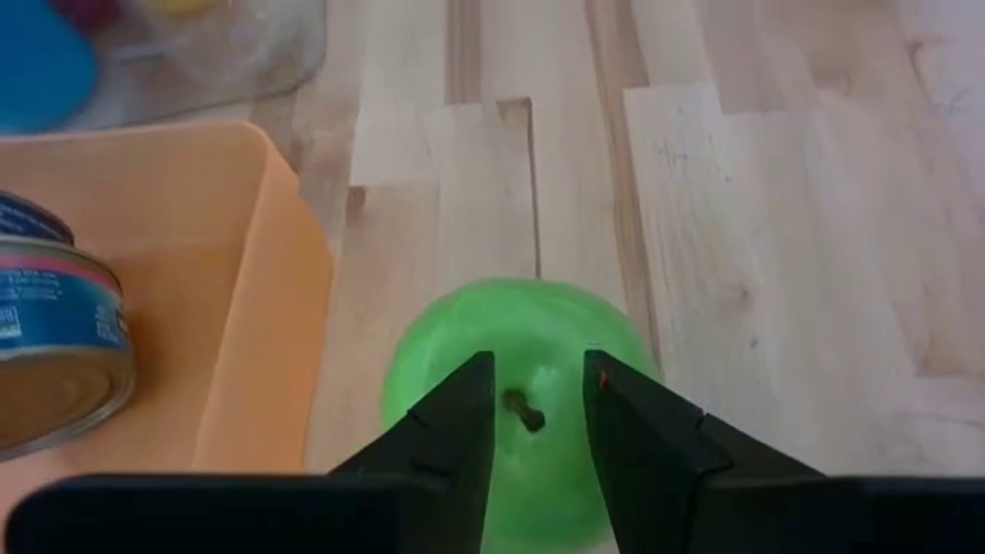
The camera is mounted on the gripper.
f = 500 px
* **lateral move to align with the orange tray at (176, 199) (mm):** left by 141
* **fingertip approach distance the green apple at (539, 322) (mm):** 16
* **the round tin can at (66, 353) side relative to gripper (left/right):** left
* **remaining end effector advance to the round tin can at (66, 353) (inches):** 1.6
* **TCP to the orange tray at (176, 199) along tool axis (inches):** 4.1
